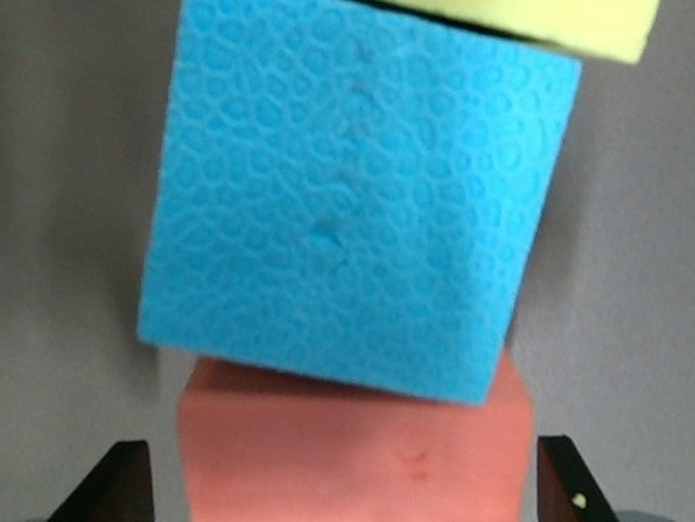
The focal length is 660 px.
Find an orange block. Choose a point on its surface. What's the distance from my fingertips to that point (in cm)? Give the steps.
Where the fingertips would meet: at (345, 446), depth ≈ 16.4 cm
Orange block: at (351, 502), depth ≈ 12.5 cm
Forward = object depth - fingertip depth = 12.5 - 16.4 = -3.9 cm
Right of the fingertips ≈ 0.4 cm
Down from the fingertips ≈ -0.3 cm
Distance = sqrt(forward^2 + right^2 + down^2) = sqrt((-3.9)^2 + 0.4^2 + (-0.3)^2) = 3.9 cm
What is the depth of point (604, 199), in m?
0.16
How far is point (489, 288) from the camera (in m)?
0.10
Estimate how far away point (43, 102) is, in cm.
15.3
